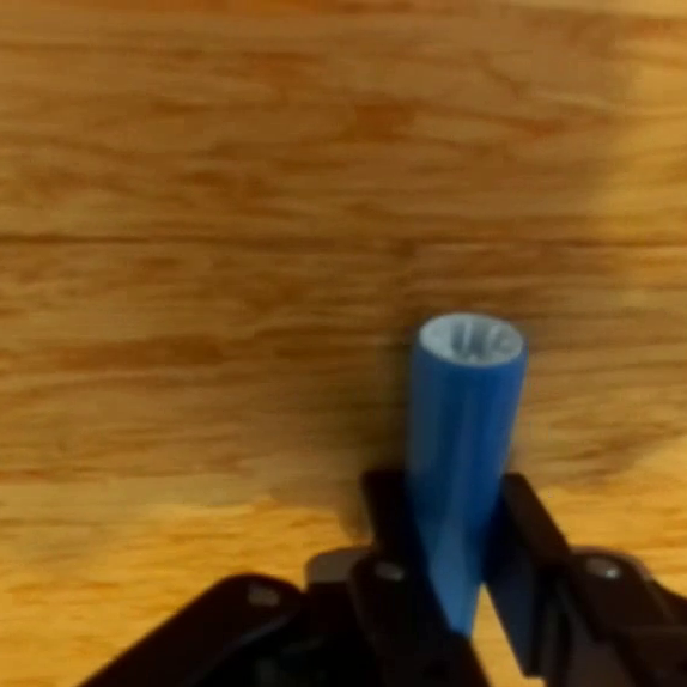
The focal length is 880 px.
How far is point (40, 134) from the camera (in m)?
0.122
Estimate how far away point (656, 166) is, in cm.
13.4
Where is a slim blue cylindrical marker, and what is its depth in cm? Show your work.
Location: (468, 345)
Endpoints: (408, 461), (501, 479)
Apparent span = sqrt((501 - 408)^2 + (479 - 461)^2) = 95 px
Real span ≈ 1.6 cm
Depth = focal length * real span / apparent span = 880 * 1.6 / 95 = 14.8 cm
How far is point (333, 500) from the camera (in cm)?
17.0
